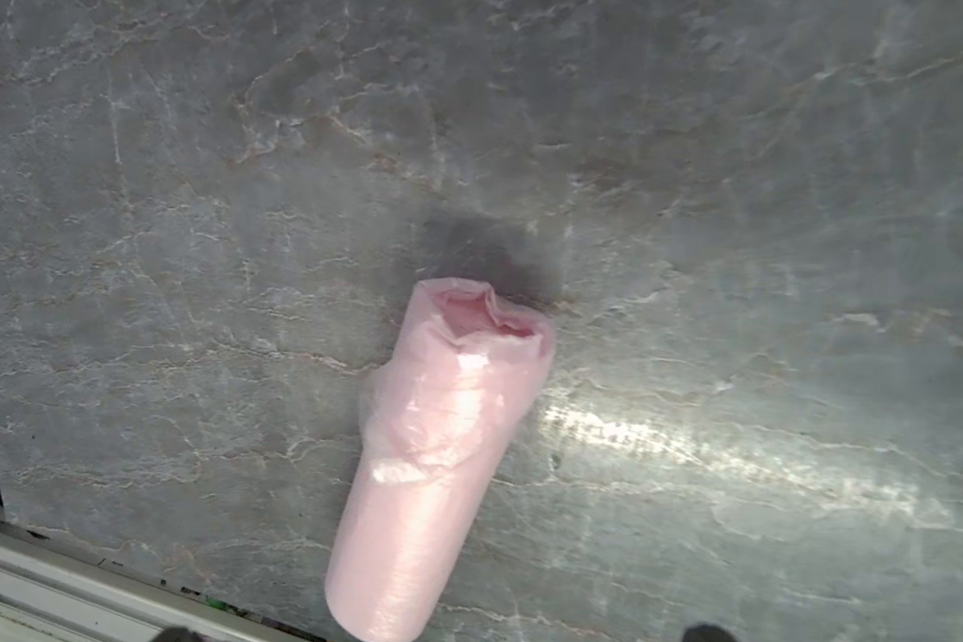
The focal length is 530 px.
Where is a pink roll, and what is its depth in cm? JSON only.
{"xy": [461, 378], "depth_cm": 15.3}
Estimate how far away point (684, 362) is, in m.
0.181
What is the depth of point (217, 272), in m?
0.222
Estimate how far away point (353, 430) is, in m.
0.228
